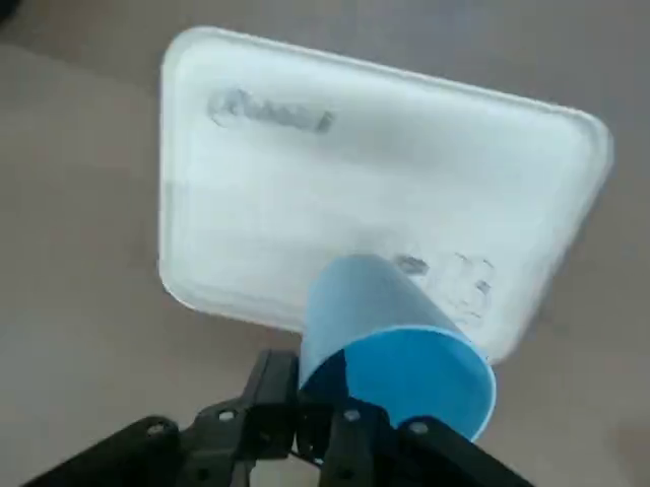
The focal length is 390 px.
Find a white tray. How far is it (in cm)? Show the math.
Location: (308, 157)
Edge pixels: (161, 159), (566, 249)
Size in pixels = √((566 − 161)² + (249 − 159)²) = 415 px
Actual size ≈ 31.8 cm
Depth = focal length × actual size / size in pixels = 390 × 31.8 / 415 = 29.9 cm
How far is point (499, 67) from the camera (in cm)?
25.6
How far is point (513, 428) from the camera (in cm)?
39.0
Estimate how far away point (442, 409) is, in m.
0.161
